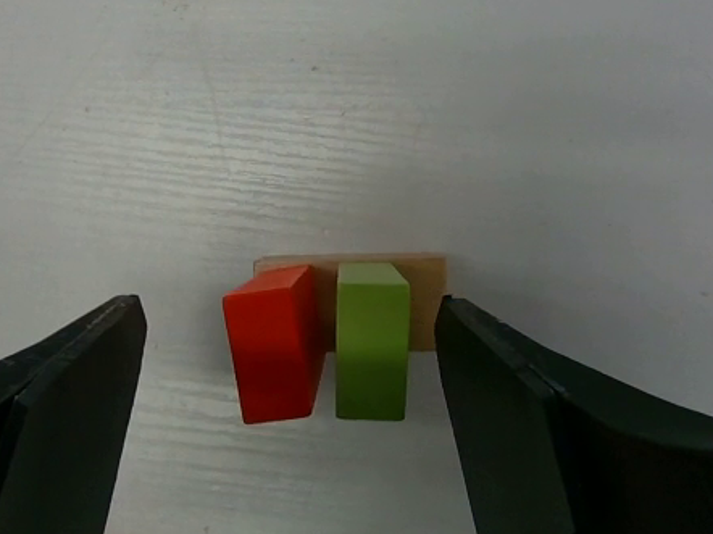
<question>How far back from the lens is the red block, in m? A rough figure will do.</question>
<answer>The red block sits about 0.12 m away.</answer>
